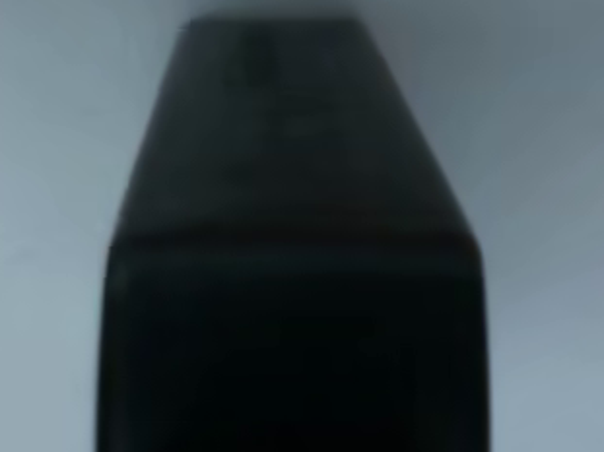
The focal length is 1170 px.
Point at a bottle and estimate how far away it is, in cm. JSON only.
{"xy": [282, 235], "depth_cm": 10.2}
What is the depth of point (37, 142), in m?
0.210
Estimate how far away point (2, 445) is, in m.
0.222
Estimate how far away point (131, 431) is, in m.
0.101
